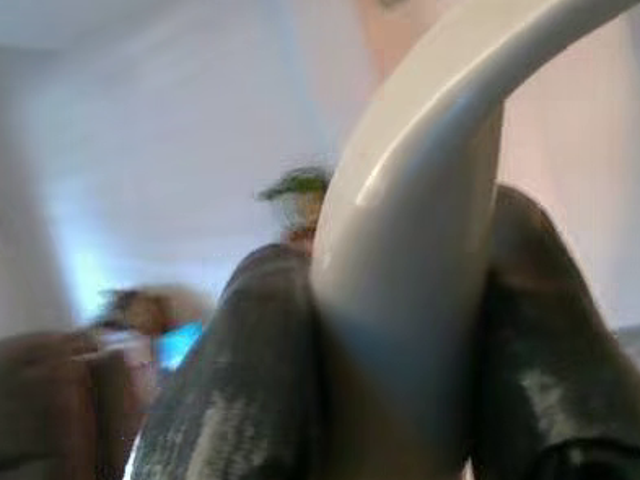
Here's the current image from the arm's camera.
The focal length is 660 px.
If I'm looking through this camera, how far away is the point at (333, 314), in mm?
Its depth is about 71 mm.
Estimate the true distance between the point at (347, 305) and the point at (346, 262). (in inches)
That's roughly 0.2 in.
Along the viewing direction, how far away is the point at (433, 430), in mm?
Its depth is about 75 mm.
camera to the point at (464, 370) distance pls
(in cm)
Roughly 7.2 cm.
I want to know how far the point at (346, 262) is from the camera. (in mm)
That's 69 mm.
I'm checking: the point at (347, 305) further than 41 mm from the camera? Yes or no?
Yes.
